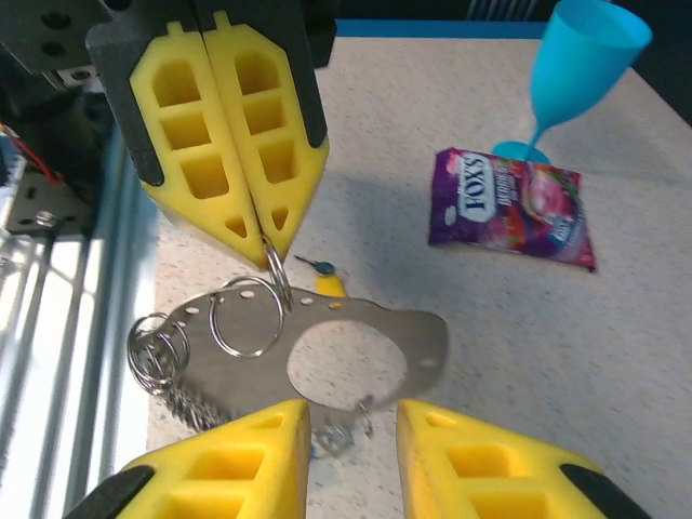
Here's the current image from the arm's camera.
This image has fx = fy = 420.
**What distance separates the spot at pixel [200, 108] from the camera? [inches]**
4.2 inches

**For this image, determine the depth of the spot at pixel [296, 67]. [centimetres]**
11.1 centimetres

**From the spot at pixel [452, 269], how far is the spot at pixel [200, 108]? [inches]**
13.0 inches

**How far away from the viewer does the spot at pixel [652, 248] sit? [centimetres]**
45.0 centimetres

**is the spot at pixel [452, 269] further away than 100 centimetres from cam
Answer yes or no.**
No

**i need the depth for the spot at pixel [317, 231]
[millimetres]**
410 millimetres

